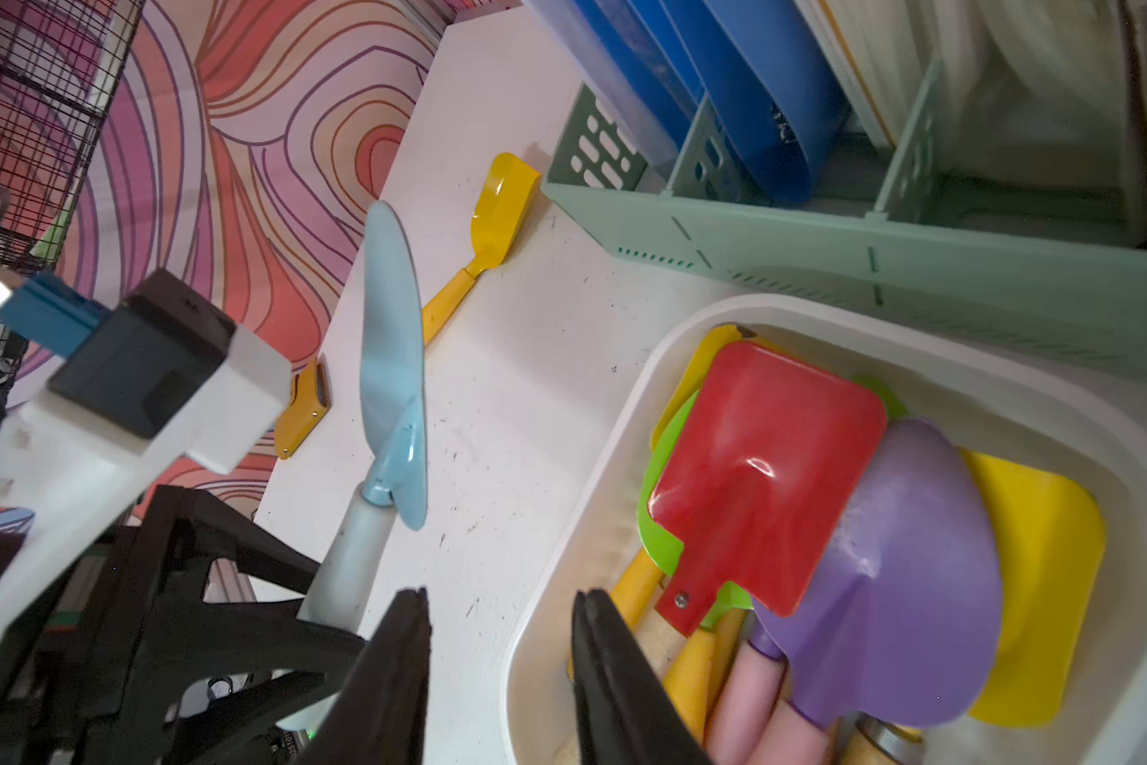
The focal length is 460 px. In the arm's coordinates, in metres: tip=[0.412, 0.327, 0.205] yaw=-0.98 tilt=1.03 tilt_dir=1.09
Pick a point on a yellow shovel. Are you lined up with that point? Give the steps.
Yellow shovel: at (501, 212)
Spot straight below the gripper: (713, 589)
Gap right in the image ~ -0.143 m
Gap up in the image ~ 0.270 m
Image right, in the arm's axes = (cos(yaw), sin(yaw)) = (cos(-0.98), sin(-0.98)) = (0.557, -0.830)
Image up, in the arm's axes = (-sin(yaw), cos(yaw)) = (0.830, 0.557)
Move = gap right * image right + gap up * image up = -0.143 * (0.557, -0.830) + 0.270 * (0.830, 0.557) = (0.144, 0.269) m
Target = tip + move = (0.412, 0.327) + (0.144, 0.269) = (0.556, 0.596) m
Distance to move = sqrt(0.144**2 + 0.269**2) = 0.305 m
Lined up (within 0.02 m)? 0.305 >= 0.02, so no
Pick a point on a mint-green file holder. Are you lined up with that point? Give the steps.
Mint-green file holder: at (797, 261)
Spot straight below the gripper: (713, 589)
Gap right in the image ~ 0.058 m
Gap up in the image ~ 0.128 m
Image right, in the arm's axes = (cos(yaw), sin(yaw)) = (cos(-0.98), sin(-0.98)) = (0.557, -0.830)
Image up, in the arm's axes = (-sin(yaw), cos(yaw)) = (0.830, 0.557)
Move = gap right * image right + gap up * image up = 0.058 * (0.557, -0.830) + 0.128 * (0.830, 0.557) = (0.139, 0.023) m
Target = tip + move = (0.412, 0.327) + (0.139, 0.023) = (0.551, 0.350) m
Distance to move = sqrt(0.139**2 + 0.023**2) = 0.141 m
Lined up (within 0.02 m)? 0.141 >= 0.02, so no
